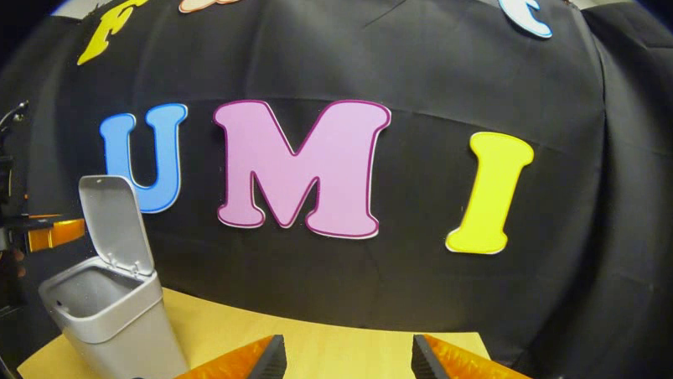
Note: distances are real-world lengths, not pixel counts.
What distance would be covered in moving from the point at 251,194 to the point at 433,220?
0.39 meters

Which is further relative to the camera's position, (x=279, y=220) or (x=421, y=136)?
(x=279, y=220)

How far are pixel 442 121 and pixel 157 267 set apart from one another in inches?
34.87

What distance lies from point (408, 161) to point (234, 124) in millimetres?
358

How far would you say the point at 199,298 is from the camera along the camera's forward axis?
74.0 centimetres

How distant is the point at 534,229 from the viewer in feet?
1.63

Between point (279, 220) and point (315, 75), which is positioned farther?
point (279, 220)

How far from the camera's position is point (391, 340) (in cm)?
60.8

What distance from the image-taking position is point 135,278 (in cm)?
35.4

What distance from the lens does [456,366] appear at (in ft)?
0.28

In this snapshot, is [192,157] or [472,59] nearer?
[472,59]

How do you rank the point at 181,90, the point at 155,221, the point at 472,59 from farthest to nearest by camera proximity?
the point at 155,221, the point at 181,90, the point at 472,59

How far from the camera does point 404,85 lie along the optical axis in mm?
467

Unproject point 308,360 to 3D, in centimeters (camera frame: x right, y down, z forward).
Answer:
(-7.4, 46.6, 52.2)

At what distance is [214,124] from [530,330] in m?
1.08

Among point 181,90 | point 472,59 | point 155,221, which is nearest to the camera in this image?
point 472,59

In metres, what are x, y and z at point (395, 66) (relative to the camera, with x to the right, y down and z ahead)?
(0.110, -0.276, 0.461)

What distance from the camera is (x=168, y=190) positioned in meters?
0.56

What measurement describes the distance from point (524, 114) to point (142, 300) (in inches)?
32.23

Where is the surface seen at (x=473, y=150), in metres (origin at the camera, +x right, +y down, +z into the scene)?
(0.268, -0.097, 0.476)

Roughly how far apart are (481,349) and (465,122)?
667 millimetres

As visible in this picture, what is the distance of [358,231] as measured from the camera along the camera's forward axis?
543mm

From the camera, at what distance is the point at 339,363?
20.27 inches
